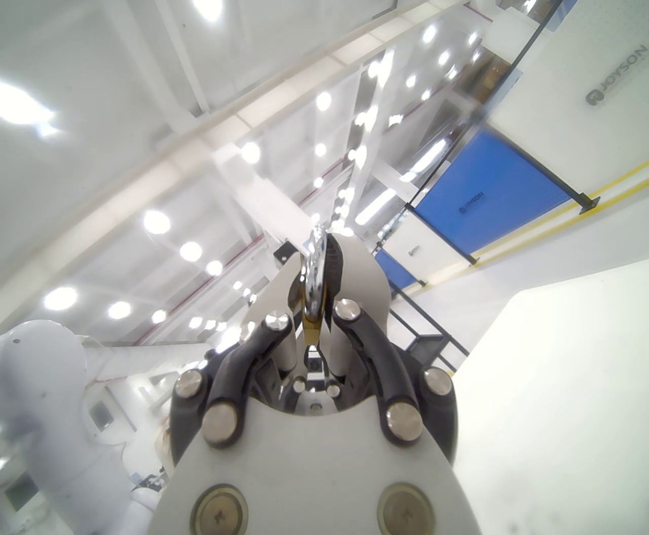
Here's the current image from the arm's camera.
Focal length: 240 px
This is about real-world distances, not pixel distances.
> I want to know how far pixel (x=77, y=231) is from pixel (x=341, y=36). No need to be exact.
4.6 metres
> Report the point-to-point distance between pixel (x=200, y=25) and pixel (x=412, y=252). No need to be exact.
4.1 metres
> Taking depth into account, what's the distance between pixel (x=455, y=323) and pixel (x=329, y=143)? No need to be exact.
4.1 metres
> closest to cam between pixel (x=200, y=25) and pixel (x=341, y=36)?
pixel (x=200, y=25)
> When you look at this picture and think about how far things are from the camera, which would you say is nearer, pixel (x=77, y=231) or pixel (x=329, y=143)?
pixel (x=77, y=231)
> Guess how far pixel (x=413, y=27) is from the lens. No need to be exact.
3.6 metres
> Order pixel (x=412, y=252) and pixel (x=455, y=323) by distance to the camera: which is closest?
pixel (x=455, y=323)
